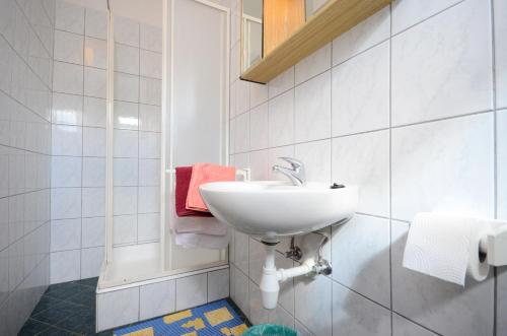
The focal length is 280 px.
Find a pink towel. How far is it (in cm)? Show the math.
Position in the image: (204, 178)
Edges: (187, 208), (221, 165)
Span in pixels = sqrt((221 - 187)^2 + (208 - 165)^2) = 55 px
True span: about 23.8 cm
Distance from the camera = focal length * true span / span in pixels = 280 * 23.8 / 55 = 121.2 cm
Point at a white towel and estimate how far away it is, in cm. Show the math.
Position in the image: (203, 241)
Edges: (175, 240), (229, 241)
Span in pixels = sqrt((229 - 175)^2 + (241 - 240)^2) = 54 px
True span: about 26.2 cm
Distance from the camera = focal length * true span / span in pixels = 280 * 26.2 / 54 = 135.9 cm
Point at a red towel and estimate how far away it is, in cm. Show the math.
Position in the image: (183, 194)
Edges: (178, 166), (190, 215)
Span in pixels = sqrt((190 - 178)^2 + (215 - 166)^2) = 50 px
True span: about 22.6 cm
Distance from the camera = focal length * true span / span in pixels = 280 * 22.6 / 50 = 126.6 cm
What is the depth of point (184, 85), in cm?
145.5
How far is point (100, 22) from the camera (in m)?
1.994
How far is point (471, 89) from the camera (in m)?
0.633
